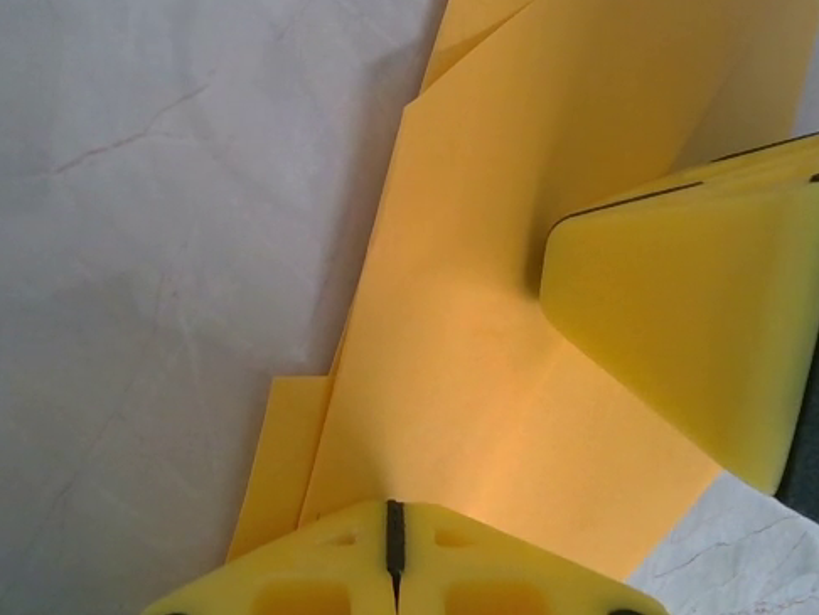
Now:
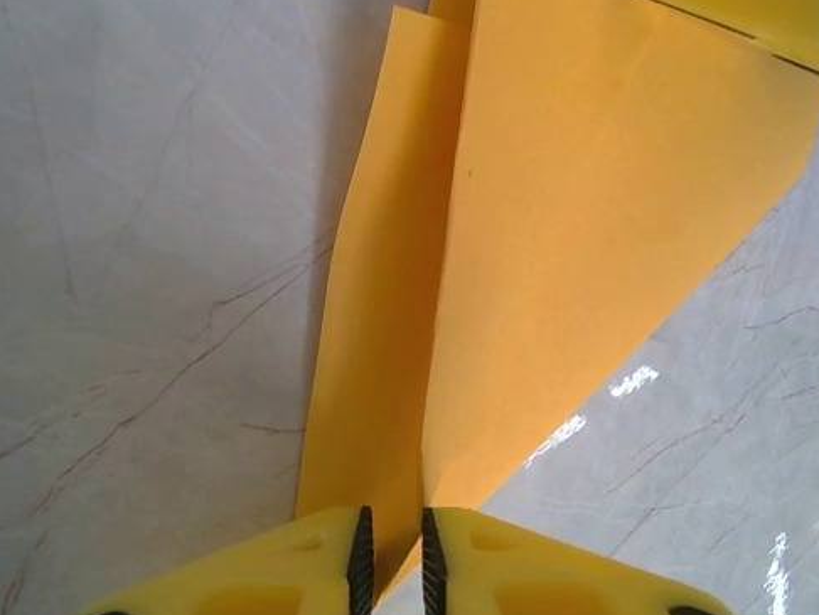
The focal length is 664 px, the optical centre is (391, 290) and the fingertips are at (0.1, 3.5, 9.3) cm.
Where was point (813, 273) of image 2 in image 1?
[721, 513]
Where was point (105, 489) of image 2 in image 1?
out of view
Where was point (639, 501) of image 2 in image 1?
out of view
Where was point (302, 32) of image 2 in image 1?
[197, 408]
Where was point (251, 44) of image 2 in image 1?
[139, 427]
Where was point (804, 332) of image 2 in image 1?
[713, 567]
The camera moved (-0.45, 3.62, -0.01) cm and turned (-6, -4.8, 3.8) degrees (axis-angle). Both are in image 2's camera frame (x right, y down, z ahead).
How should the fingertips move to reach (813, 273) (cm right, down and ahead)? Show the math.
In image 1: (721, 513)
Lens distortion: small
Without the rotation = (721, 513) rotated by (6, 4.8, -3.8) degrees = (795, 422)
Disparity in y = 422 − 273 = 149 px
Pixels from centre = 422 − 290 = 132 px
Depth = (focal length × move down − pixels from centre × move ahead) / disparity = (664 × 3.62 − 132 × (-0.01)) / 149 = (2403.68 − (-1.32)) / 149 = 2405 / 149 = 16.1 cm
Right of the camera ≈ 10.4 cm
Down from the camera ≈ -0.4 cm
Offset = (right, down, depth) − fingertips = (10.4, -0.4, 16.1) − (0.1, 3.5, 9.3) = (10.3, -3.9, 6.8) cm
Would the fingertips close on that exact spot? no
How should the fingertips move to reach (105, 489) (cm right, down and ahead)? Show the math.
In image 1: out of view, so can't triangulate
Depth by eye ≈ 7.8 cm
Right of the camera = (x − centre x) × depth / focal length = (105 − 391) × 7.8 / 664 = -3.4 cm
Down from the camera = (y − centre y) × depth / focal length = (489 − 290) × 7.8 / 664 = 2.3 cm
Offset = (right, down, depth) − fingertips = (-3.4, 2.3, 7.8) − (0.1, 3.5, 9.3) = (-3.5, -1.2, -1.5) cm
Would the fingertips close on that exact spot? maybe
